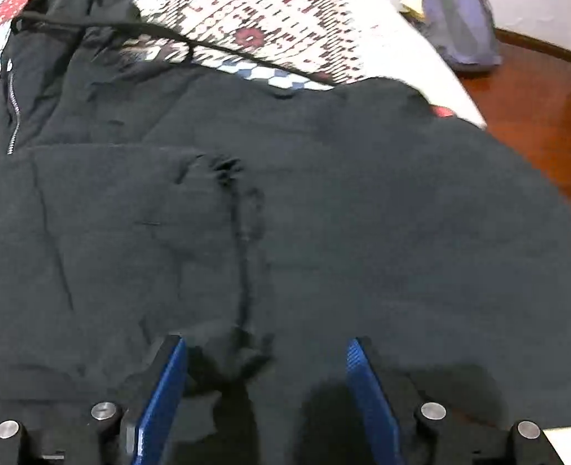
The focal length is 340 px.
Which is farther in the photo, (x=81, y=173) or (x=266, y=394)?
(x=81, y=173)

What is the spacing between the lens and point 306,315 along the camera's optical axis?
15.6cm

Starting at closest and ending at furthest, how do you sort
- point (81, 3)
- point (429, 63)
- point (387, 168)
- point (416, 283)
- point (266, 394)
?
1. point (266, 394)
2. point (416, 283)
3. point (387, 168)
4. point (81, 3)
5. point (429, 63)

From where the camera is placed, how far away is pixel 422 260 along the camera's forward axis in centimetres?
17.0

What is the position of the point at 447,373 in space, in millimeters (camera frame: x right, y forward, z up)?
(79, 138, -65)

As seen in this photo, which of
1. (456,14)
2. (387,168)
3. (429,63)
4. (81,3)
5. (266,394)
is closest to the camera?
(266,394)

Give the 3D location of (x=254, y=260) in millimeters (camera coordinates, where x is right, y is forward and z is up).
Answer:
(-15, 168, -14)

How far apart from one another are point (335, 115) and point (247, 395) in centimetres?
17.8

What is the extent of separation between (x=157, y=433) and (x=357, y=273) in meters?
0.122

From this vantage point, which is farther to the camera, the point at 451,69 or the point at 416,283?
the point at 451,69

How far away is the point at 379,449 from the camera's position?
0.071 meters

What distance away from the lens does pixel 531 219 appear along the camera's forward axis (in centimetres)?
18.1

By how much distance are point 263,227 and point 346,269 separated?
4.8 centimetres

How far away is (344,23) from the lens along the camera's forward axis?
338 millimetres

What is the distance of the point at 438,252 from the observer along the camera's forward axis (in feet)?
0.563

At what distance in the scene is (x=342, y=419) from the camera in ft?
0.436

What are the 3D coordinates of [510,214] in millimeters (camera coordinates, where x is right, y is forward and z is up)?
(144, 182, 15)

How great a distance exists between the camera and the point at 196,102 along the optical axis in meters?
0.226

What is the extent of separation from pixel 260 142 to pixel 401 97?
0.325 feet

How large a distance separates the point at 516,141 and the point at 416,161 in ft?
3.561

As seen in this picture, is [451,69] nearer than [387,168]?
No

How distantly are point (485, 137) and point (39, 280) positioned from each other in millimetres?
308

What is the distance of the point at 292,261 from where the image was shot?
0.553 feet
